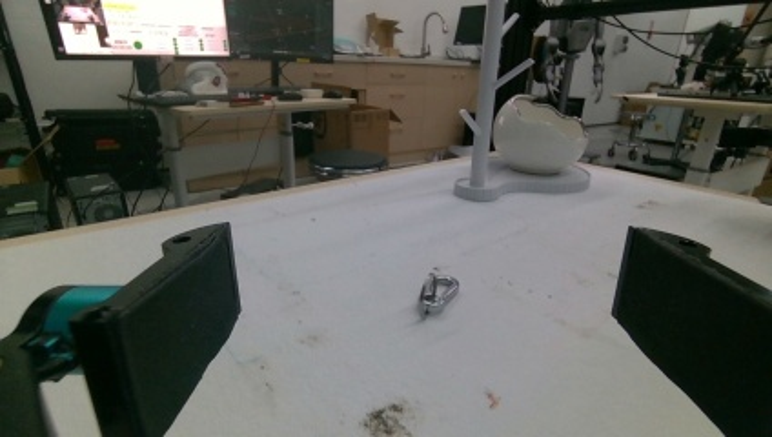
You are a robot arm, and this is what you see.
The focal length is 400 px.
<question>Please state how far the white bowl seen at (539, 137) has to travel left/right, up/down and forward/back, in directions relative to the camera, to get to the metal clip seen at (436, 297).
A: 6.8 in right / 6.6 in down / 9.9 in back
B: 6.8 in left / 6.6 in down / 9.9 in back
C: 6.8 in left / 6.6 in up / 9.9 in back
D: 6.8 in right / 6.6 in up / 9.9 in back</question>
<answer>B</answer>
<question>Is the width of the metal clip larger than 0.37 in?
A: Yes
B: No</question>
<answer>A</answer>
